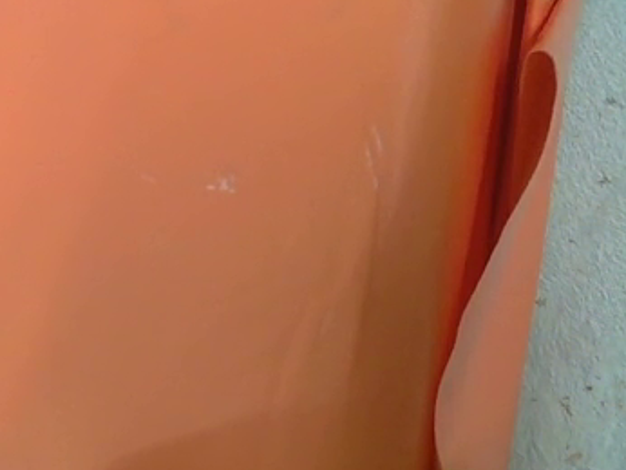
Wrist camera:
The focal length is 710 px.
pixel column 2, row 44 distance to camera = 11 cm
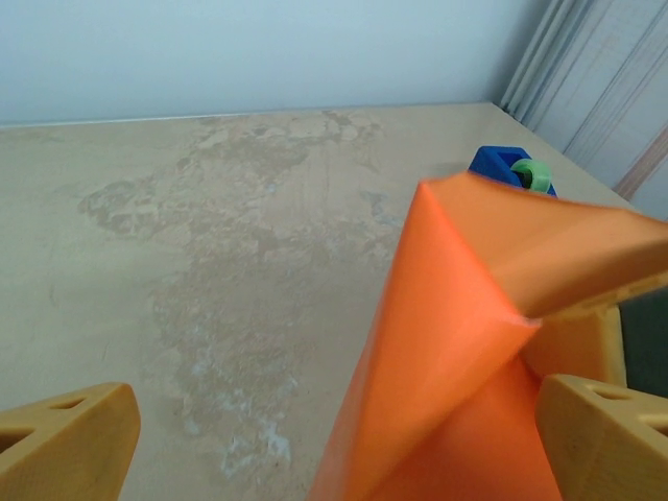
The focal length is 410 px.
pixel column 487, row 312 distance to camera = 8 cm
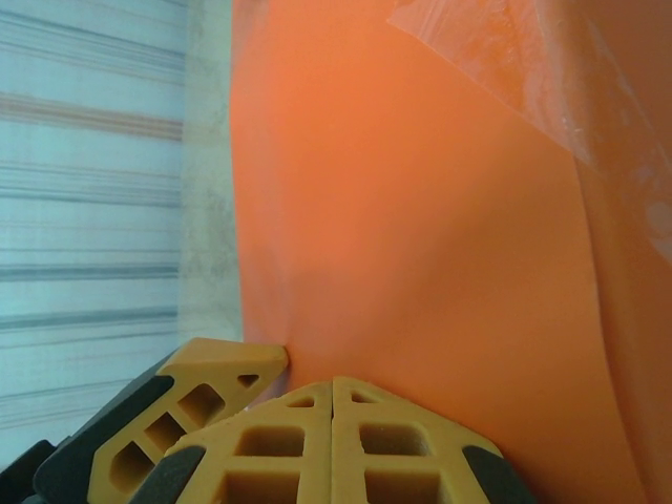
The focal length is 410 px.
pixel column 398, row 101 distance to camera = 9 cm
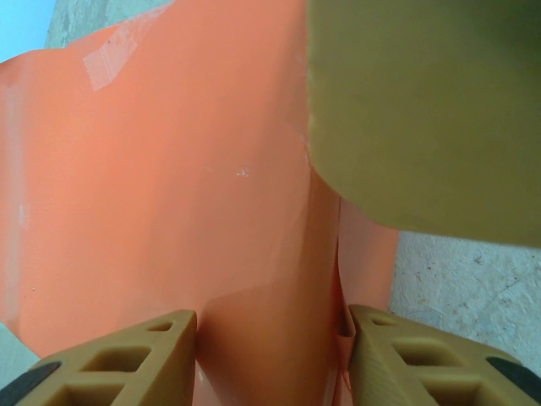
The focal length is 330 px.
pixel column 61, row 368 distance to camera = 6 cm
